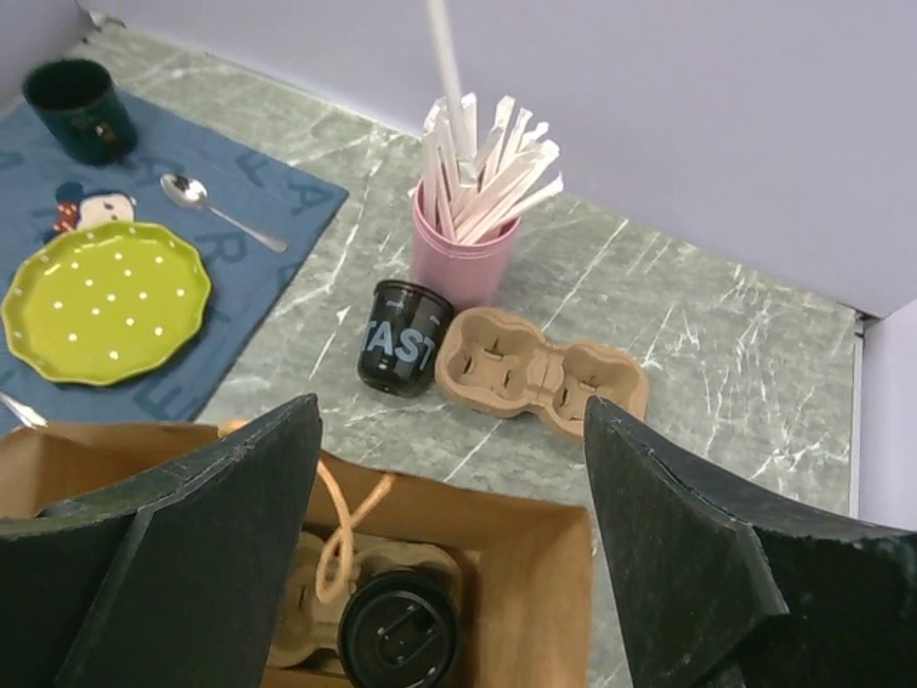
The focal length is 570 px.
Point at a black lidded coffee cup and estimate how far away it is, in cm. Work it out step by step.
Position in the image: (397, 631)
Edges: (338, 628), (462, 628)
Apparent size = 462 − 338 = 124 px
True size ≈ 8.8 cm
Distance from the camera = focal length × true size ÷ apparent size = 570 × 8.8 ÷ 124 = 40.5 cm
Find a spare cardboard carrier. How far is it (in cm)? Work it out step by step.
Position in the image: (543, 376)
Edges: (441, 344), (644, 411)
Apparent size = √((644 − 441)² + (411 − 344)²) = 214 px
True size ≈ 21.5 cm
Distance from the camera = focal length × true size ÷ apparent size = 570 × 21.5 ÷ 214 = 57.3 cm
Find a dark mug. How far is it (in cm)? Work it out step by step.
Position in the image: (80, 109)
Edges: (47, 130), (117, 94)
Apparent size = √((117 − 47)² + (130 − 94)²) = 79 px
True size ≈ 8.7 cm
Distance from the camera = focal length × true size ÷ apparent size = 570 × 8.7 ÷ 79 = 62.8 cm
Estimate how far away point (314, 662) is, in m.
0.458
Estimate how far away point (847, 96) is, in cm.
53.6
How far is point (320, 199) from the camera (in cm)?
70.0
